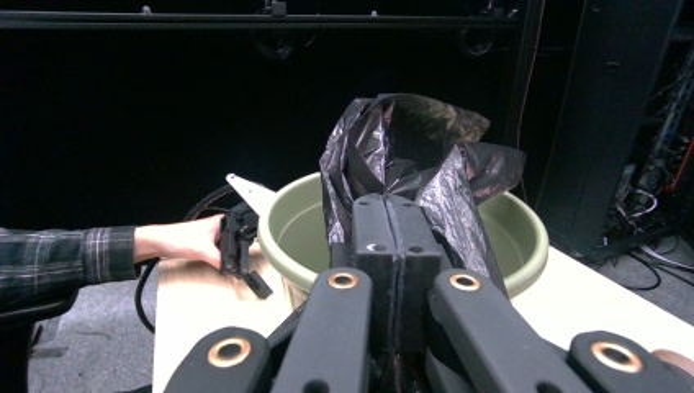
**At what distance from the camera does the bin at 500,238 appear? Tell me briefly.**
Close to 0.31 m.

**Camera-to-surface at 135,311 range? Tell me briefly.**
About 1.37 m.

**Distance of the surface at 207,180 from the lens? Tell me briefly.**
1.29 m from the camera.

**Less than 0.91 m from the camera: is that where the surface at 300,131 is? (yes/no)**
No

